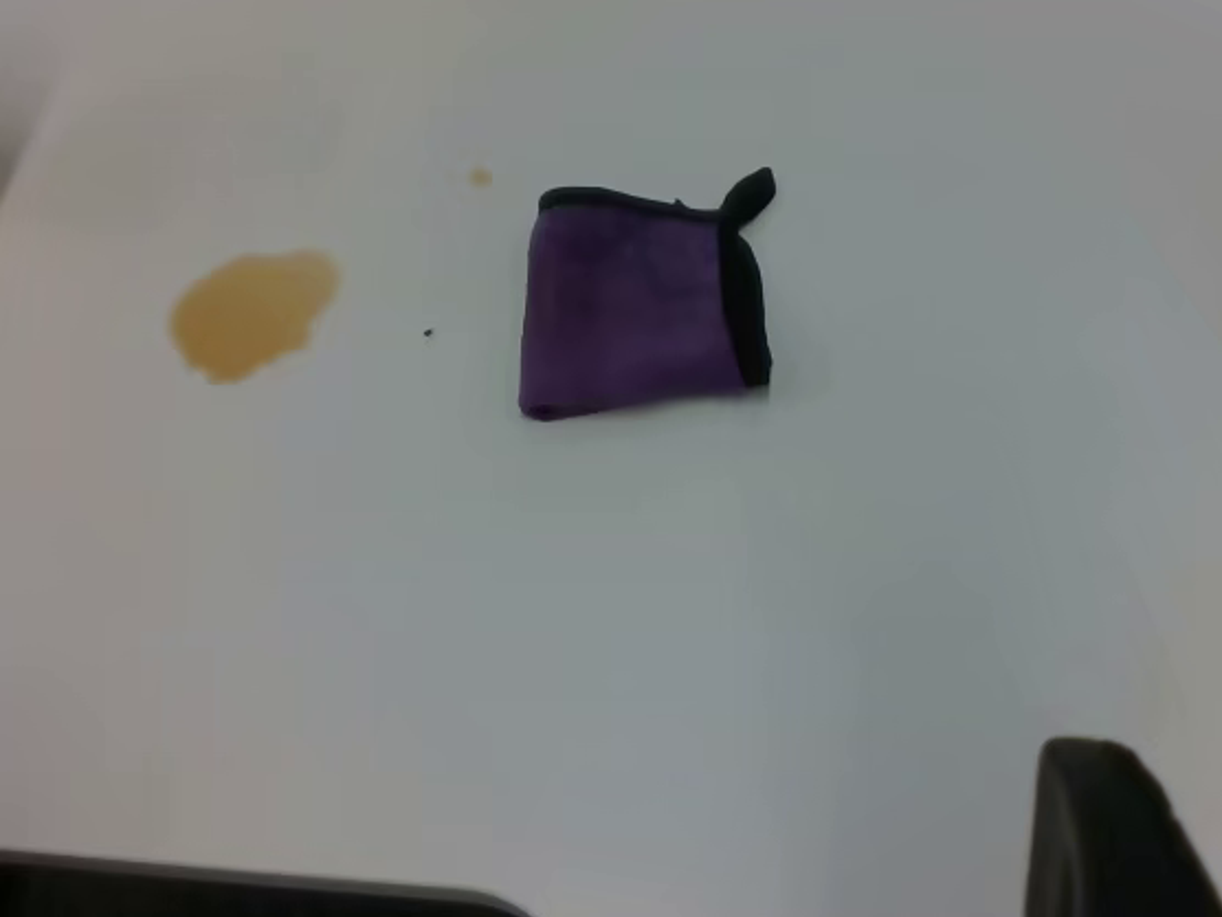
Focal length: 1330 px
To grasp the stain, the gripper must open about 77 mm.
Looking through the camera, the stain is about 601 mm away.
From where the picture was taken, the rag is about 573 mm away.
